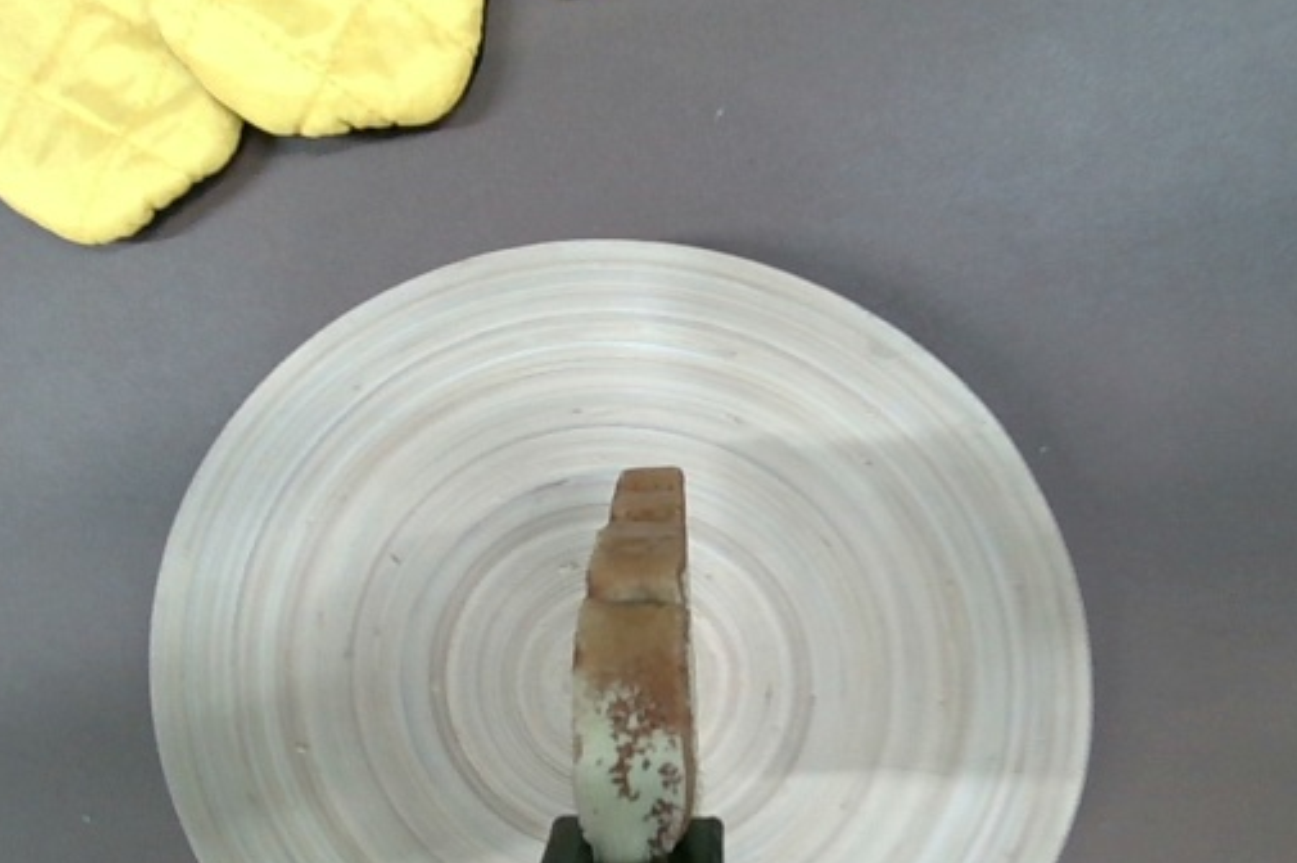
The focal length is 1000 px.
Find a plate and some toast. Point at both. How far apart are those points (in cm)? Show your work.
Plate: at (340, 635), depth ≈ 33.1 cm
Toast: at (638, 663), depth ≈ 14.4 cm
Offset in the image plane ≈ 11.3 cm
Depth offset = 33.1 - 14.4 = 18.7 cm
Total distance = √(offset in the image plane² + depth offset²) = √(11.3² + 18.7²) = 21.8 cm
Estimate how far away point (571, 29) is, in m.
0.31
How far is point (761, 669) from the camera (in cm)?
33.7
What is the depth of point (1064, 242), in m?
0.33
